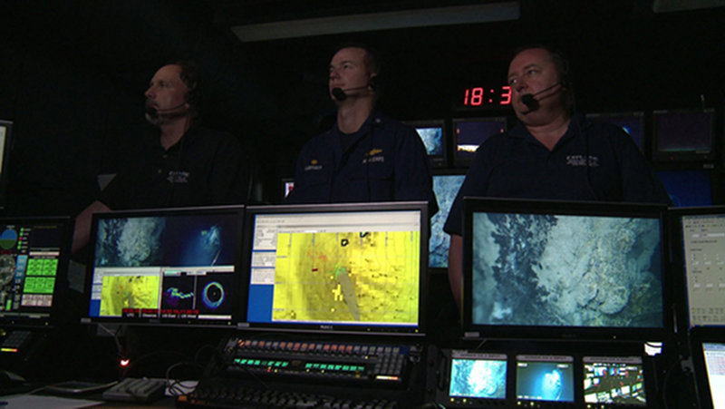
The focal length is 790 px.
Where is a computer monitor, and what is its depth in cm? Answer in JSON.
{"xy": [564, 270], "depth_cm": 194.3}
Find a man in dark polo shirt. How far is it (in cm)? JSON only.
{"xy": [550, 152], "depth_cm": 258.7}
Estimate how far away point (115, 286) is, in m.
2.292
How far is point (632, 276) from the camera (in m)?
1.952
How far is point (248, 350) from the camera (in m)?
2.088
